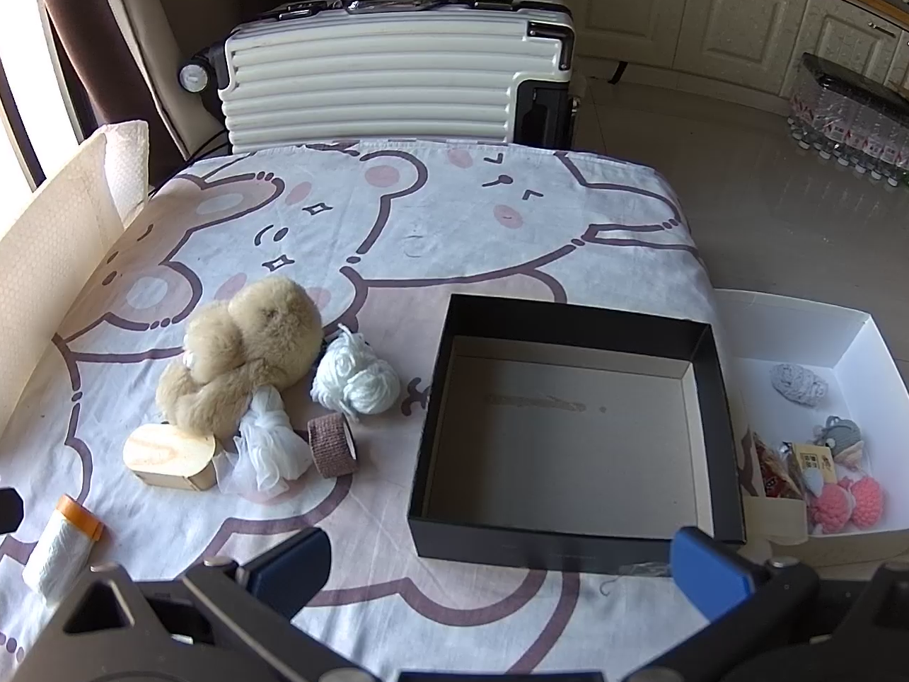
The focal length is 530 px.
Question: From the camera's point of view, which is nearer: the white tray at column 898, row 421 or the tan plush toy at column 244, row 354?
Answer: the tan plush toy

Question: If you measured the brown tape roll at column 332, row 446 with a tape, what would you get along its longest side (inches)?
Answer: about 1.7 in

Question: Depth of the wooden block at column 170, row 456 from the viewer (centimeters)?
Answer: about 34.2 cm

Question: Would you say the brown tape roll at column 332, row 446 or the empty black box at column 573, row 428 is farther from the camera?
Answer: the empty black box

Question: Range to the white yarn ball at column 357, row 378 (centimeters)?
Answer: about 36.2 cm

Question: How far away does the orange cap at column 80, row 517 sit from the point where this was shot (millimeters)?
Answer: about 296 mm

